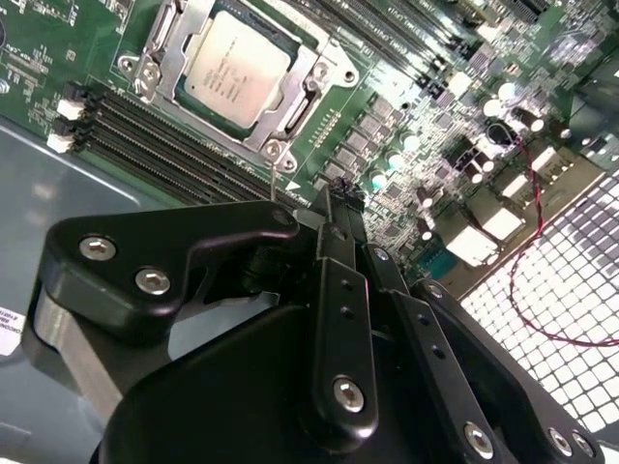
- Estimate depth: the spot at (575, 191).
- ~18 centimetres
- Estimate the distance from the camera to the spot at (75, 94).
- ~18 centimetres
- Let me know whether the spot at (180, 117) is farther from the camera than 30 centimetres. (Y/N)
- N
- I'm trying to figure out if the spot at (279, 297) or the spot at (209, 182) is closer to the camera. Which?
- the spot at (279, 297)
